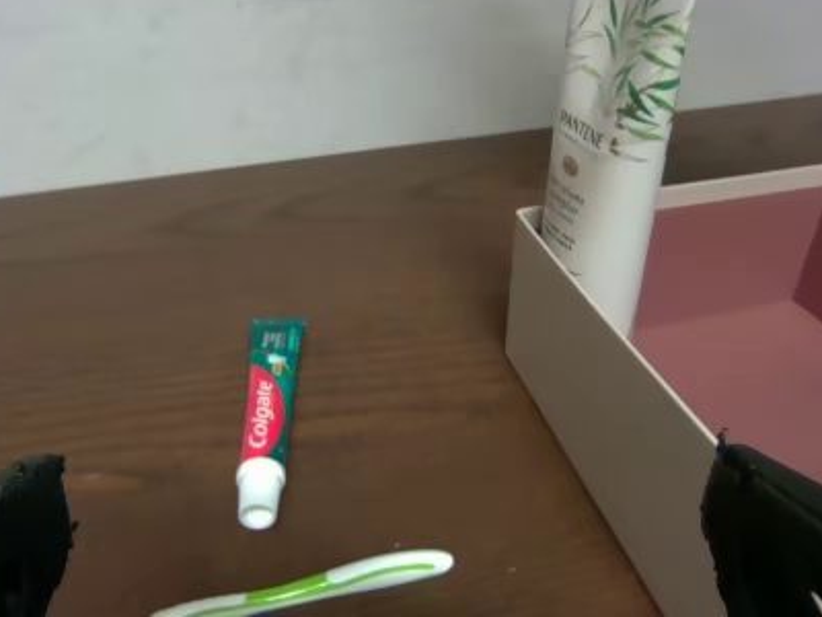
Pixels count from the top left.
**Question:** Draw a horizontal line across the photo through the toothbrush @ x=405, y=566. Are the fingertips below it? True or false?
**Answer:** False.

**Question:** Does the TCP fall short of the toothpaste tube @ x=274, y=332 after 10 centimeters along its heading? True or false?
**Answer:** true

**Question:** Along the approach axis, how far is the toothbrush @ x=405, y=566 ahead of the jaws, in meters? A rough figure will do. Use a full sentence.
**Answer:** Along where the gripper points, the separation between its tips and the toothbrush @ x=405, y=566 is 0.11 meters.

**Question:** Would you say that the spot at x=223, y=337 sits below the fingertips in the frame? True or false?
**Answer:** False.

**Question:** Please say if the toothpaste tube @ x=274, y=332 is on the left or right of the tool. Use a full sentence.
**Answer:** Aligning the TCP with the toothpaste tube @ x=274, y=332 requires a shift to the left.

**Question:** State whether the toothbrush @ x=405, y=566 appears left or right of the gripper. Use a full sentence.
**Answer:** With the gripper as reference, the toothbrush @ x=405, y=566 sits to the right.

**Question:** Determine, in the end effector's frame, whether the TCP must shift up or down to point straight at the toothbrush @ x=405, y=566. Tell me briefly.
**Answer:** It's down.

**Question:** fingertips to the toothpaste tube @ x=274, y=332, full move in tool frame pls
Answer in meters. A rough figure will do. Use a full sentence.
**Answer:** The gripper should go 0.06 meters left, 0.14 meters down and 0.26 meters forward.

